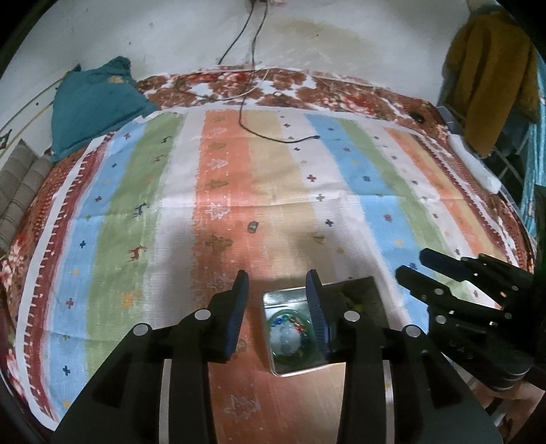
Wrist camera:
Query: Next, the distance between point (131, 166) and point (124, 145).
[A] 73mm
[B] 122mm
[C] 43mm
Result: [B]
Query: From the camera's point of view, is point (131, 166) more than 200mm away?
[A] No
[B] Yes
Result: [B]
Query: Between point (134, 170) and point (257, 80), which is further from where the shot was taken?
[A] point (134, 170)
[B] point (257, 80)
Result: [B]
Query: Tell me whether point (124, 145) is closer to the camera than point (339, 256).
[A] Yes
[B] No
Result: [B]
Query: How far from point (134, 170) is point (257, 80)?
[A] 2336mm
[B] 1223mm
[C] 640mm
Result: [C]
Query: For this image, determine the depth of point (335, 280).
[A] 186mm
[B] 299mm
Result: [B]
